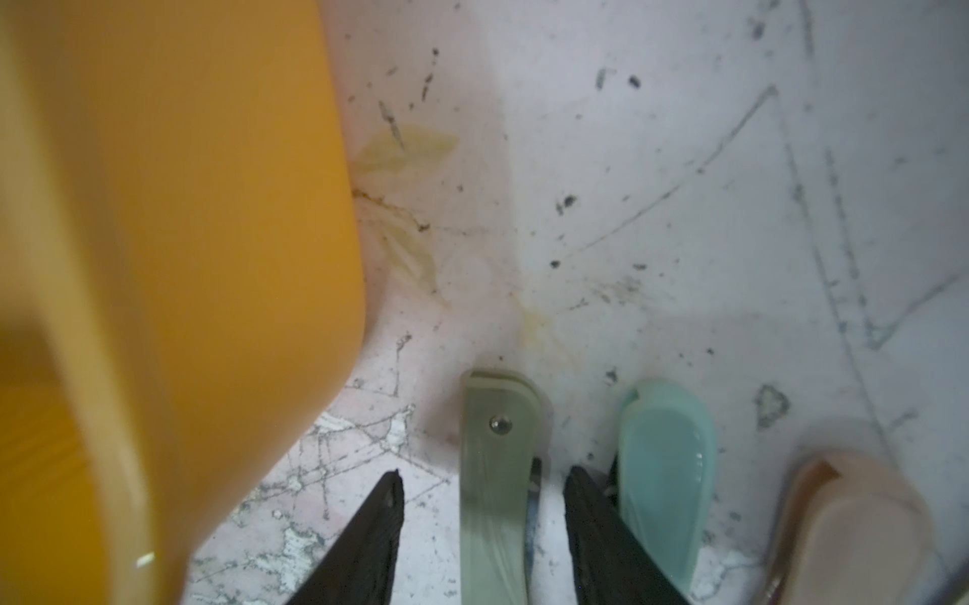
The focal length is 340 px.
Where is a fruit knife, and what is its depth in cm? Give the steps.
Pixel: (495, 498)
Edge pixels: (459, 487), (539, 489)
Apparent size = √((539 − 459)² + (489 − 487)²) = 80 px
Real size ≈ 2.2 cm
Distance from the camera = focal length × real size ÷ apparent size = 340 × 2.2 ÷ 80 = 9.4 cm
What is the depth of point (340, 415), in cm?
10.9
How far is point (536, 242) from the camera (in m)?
0.084
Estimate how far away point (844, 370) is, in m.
0.076
